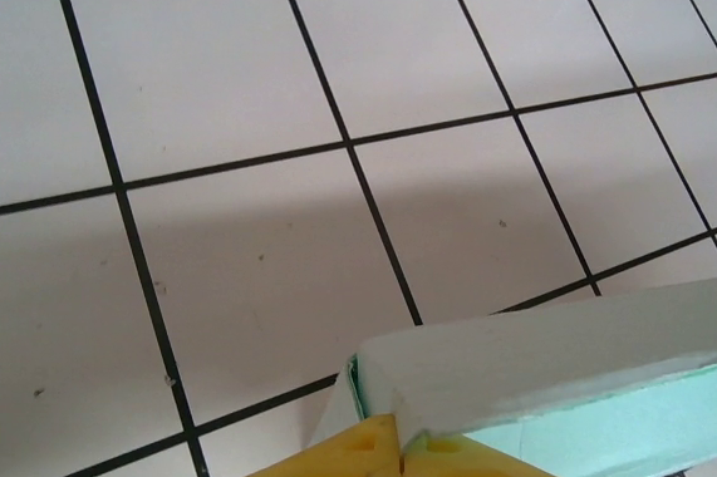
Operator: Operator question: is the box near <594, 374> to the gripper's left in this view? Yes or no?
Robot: No
